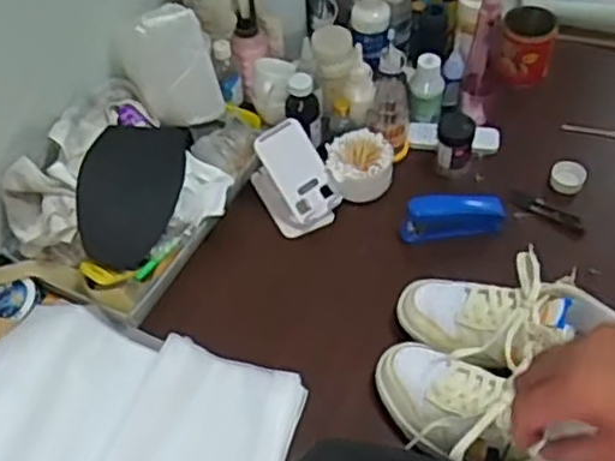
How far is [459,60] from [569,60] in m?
0.220

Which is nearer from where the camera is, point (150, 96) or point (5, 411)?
point (5, 411)

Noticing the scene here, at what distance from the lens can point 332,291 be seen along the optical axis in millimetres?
961

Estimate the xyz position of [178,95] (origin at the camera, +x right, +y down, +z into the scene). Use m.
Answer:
(-0.172, -0.180, 1.028)

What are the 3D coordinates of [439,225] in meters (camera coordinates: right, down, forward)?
(0.160, -0.007, 0.955)

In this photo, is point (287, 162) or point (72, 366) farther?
point (287, 162)

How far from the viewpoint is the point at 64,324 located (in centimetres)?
83.1

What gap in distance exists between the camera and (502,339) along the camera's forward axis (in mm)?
775

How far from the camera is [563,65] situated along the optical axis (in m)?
1.178

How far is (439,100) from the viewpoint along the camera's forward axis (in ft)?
3.568

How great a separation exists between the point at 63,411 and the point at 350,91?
0.544 meters

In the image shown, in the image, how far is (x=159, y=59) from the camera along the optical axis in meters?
0.988

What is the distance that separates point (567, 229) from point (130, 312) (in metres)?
0.549

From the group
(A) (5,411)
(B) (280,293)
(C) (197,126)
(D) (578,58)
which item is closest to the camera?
(A) (5,411)

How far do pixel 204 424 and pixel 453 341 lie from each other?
27.2cm

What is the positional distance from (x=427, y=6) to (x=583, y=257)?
41.0cm

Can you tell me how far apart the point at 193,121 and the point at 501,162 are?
0.422 meters

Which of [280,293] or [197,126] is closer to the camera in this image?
[280,293]

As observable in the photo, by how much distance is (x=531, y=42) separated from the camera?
113.1 cm

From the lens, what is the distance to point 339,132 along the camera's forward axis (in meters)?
1.045

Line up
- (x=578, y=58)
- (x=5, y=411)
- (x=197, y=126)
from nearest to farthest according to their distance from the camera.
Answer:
1. (x=5, y=411)
2. (x=197, y=126)
3. (x=578, y=58)

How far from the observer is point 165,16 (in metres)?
0.961

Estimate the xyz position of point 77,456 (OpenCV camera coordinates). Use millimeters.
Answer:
(-229, 225, 767)
